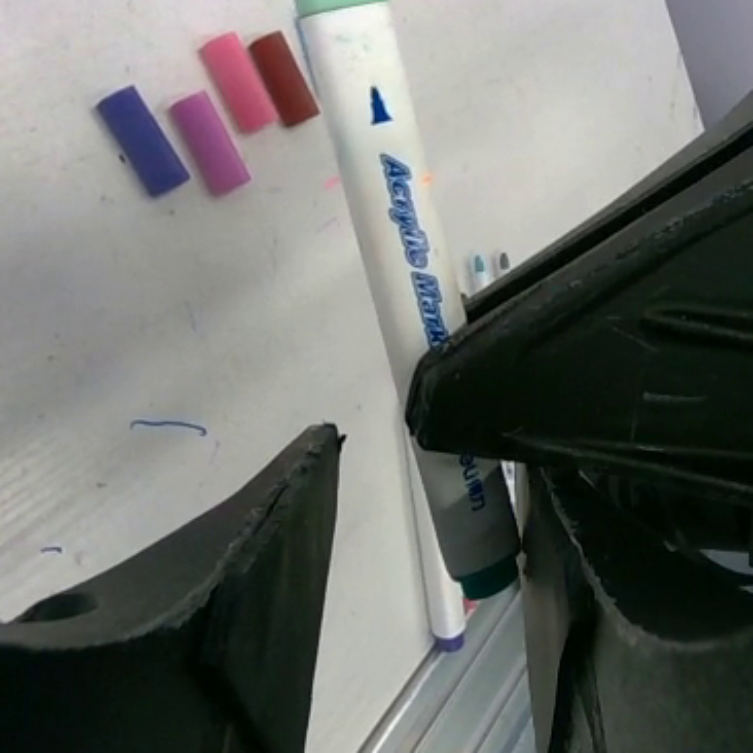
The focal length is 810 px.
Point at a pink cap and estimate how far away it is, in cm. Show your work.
Position in the image: (237, 81)
Opposite edges: (216, 40), (261, 126)
Size in the image = sqrt((261 - 216)^2 + (126 - 40)^2) = 97 px
Actual size: about 2.9 cm
Distance = focal length * actual size / size in the image = 810 * 2.9 / 97 = 24.2 cm
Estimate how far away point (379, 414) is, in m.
0.30
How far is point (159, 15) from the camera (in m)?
0.24
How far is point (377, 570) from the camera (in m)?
0.29
